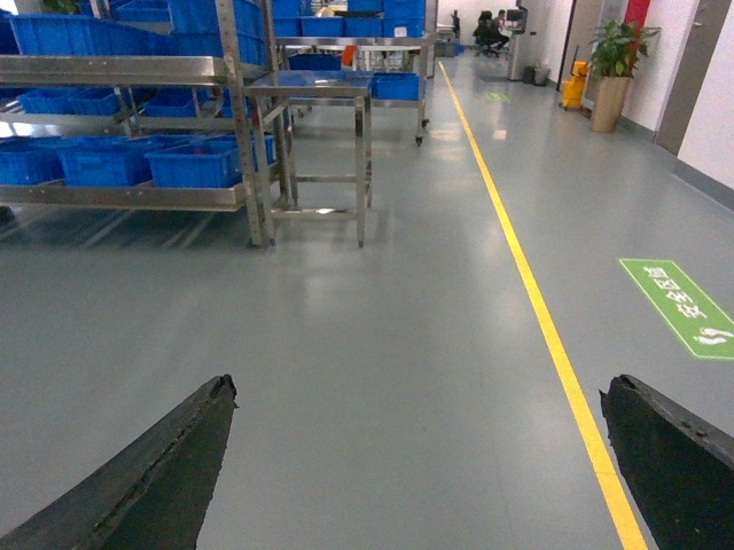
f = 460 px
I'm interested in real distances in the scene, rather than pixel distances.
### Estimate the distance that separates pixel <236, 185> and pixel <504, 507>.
Approximately 1734 mm.

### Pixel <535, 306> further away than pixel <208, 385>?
Yep.

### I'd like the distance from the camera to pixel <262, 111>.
Approximately 2111 mm.

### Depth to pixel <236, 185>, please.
Approximately 2156 mm.

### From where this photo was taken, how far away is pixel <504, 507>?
Approximately 1144 mm.

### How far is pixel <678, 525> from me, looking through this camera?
Approximately 81 mm.

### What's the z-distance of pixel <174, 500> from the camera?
Approximately 75 mm.

